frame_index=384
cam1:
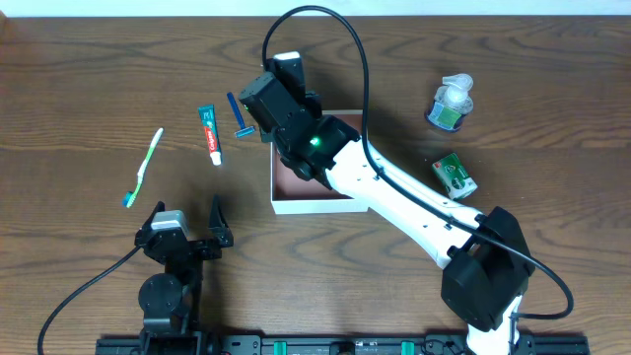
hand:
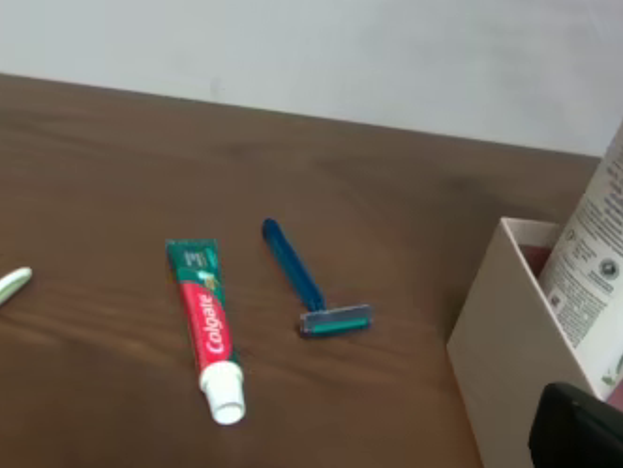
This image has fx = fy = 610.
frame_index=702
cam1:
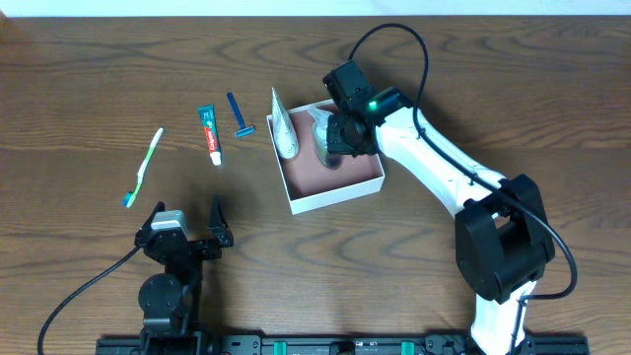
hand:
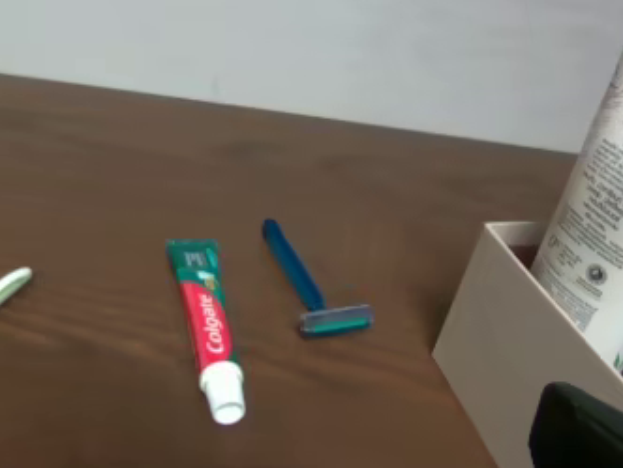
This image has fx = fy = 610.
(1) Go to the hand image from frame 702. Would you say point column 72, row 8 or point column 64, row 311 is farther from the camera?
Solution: point column 72, row 8
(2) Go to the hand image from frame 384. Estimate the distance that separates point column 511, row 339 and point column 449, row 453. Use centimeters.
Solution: 6.5
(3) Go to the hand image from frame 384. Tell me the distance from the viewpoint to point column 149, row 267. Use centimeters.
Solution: 38.2
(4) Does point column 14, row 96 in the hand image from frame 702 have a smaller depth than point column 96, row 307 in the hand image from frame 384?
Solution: Nope
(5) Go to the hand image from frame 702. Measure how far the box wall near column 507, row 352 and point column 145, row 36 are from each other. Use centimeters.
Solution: 44.2
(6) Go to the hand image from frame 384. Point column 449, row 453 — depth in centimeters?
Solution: 31.2
